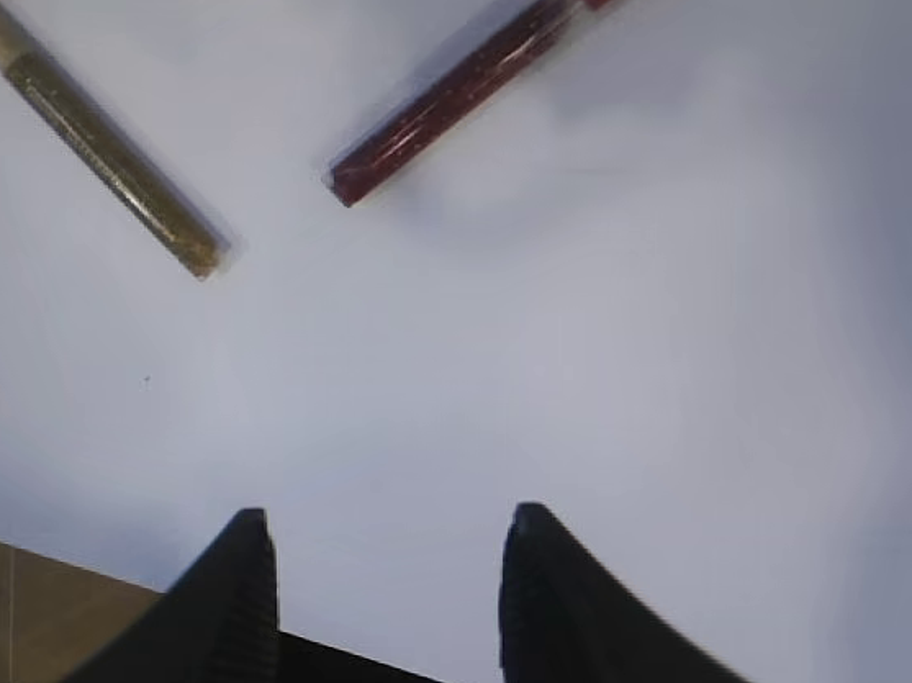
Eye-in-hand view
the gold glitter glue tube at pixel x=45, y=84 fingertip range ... 23.6 centimetres.
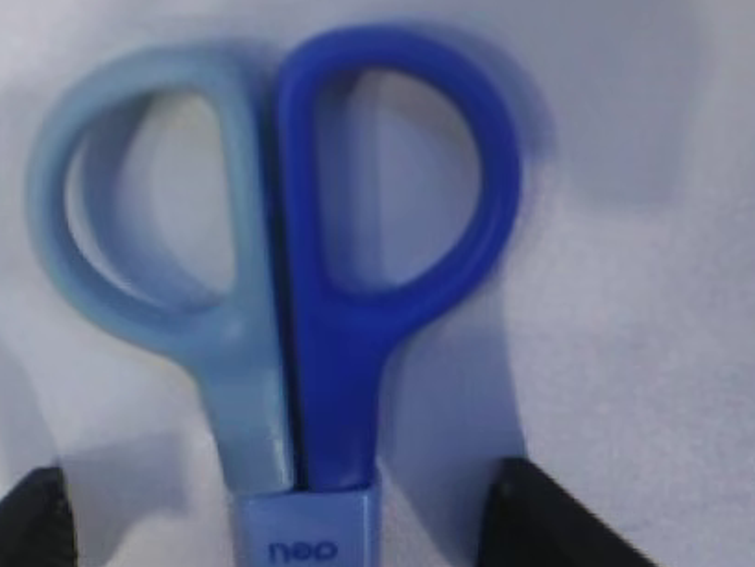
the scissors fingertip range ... 2.2 centimetres.
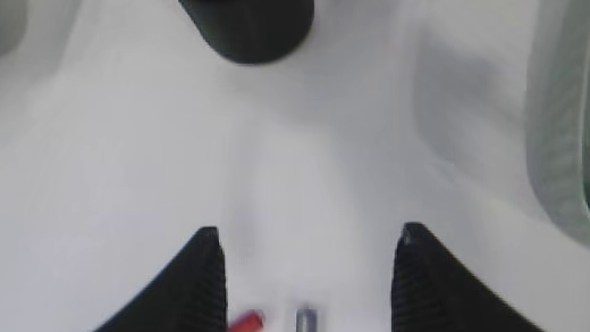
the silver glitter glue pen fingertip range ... 21.8 centimetres.
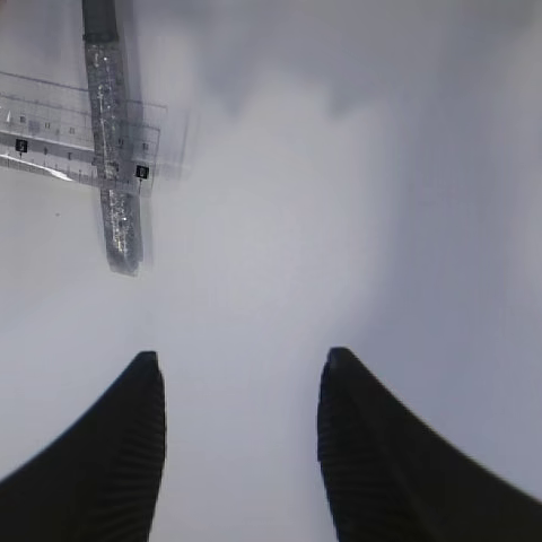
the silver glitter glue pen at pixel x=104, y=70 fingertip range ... 14.5 centimetres.
